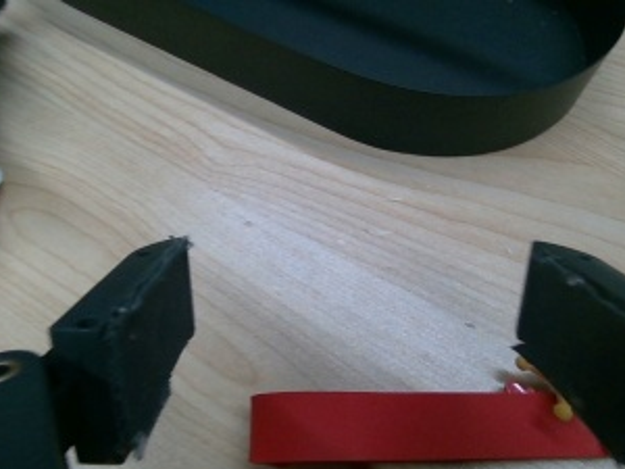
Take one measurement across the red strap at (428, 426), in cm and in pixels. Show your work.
Actual span ≈ 1.5 cm
Opposite edges: (428, 395), (428, 459)
Span in the image = 459 - 395 = 64 px
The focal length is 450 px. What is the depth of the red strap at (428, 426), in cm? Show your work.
Depth = focal length × actual span / span in the image = 450 × 1.5 / 64 = 10.5 cm
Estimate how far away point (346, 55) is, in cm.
19.7
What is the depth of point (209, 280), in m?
0.144
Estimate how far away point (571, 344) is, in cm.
7.9
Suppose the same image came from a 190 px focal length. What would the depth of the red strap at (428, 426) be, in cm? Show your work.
Depth = focal length × actual span / span in the image = 190 × 1.5 / 64 = 4.5 cm
